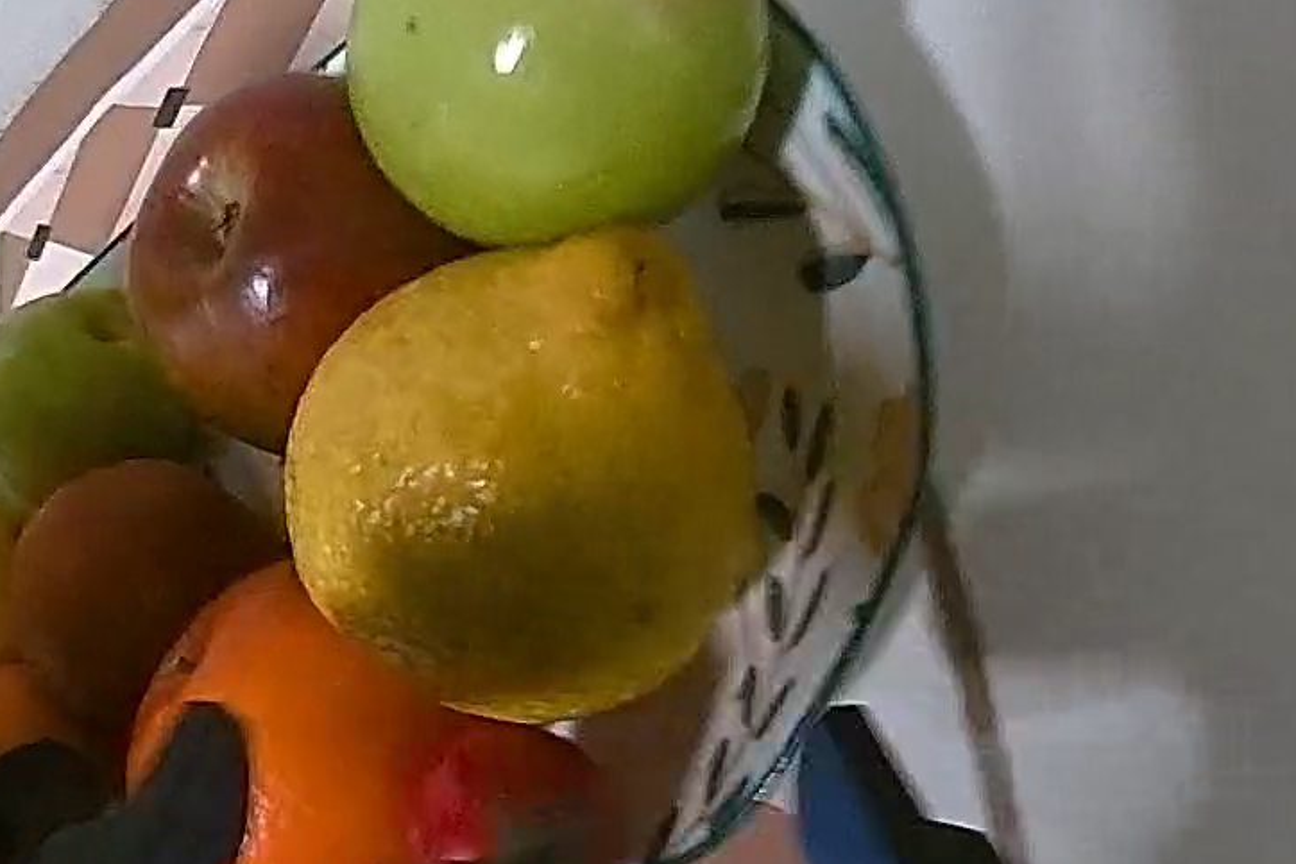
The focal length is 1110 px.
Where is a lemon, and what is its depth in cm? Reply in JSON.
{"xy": [520, 471], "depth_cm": 11.7}
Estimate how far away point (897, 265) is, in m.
0.128
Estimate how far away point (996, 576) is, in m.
0.142
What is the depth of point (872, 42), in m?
0.163
